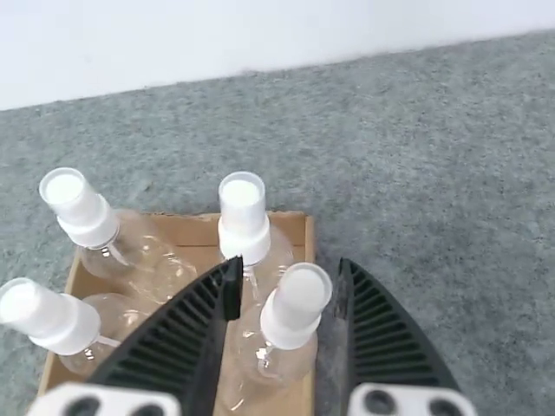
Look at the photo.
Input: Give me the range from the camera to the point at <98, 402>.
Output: approximately 7.3 centimetres
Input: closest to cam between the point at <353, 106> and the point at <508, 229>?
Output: the point at <508, 229>
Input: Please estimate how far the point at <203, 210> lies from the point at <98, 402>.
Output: approximately 25.5 centimetres
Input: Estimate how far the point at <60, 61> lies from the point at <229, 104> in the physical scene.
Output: approximately 15.1 centimetres
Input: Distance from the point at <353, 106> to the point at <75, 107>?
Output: approximately 27.3 centimetres
